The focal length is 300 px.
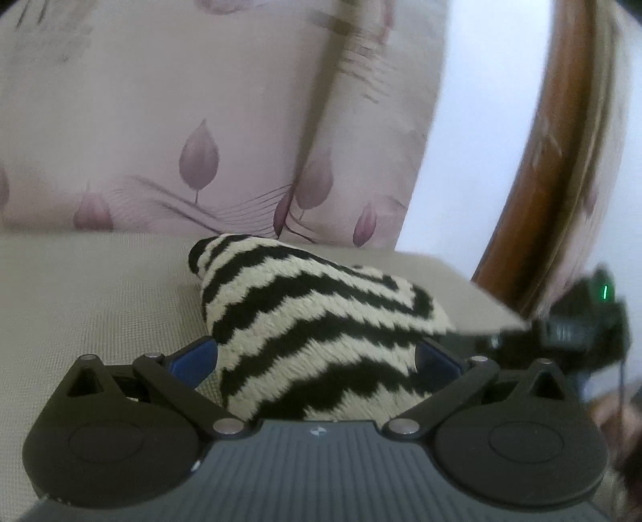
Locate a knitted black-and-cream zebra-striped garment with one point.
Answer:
(313, 321)

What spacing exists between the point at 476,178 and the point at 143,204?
674 mm

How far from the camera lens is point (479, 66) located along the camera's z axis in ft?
1.531

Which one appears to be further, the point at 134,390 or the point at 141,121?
the point at 141,121

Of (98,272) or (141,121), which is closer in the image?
(98,272)

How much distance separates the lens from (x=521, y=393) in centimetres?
6.6

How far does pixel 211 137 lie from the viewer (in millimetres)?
342

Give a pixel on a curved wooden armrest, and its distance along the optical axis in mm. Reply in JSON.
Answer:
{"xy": [534, 181], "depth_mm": 747}

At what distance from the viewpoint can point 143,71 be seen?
24.9 centimetres

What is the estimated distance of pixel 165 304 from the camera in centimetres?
23.6

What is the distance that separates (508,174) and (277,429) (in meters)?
0.857

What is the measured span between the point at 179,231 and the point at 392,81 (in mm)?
388

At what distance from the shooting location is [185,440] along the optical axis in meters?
0.052

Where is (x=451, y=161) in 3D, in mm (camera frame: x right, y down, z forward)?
(277, -219, 560)

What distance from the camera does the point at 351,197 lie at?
465mm

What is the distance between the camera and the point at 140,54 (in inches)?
9.22

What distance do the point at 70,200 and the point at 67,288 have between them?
0.152m

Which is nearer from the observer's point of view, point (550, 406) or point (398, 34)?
point (550, 406)

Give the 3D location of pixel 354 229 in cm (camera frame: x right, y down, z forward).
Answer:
(6.2, -6.5, 51.6)
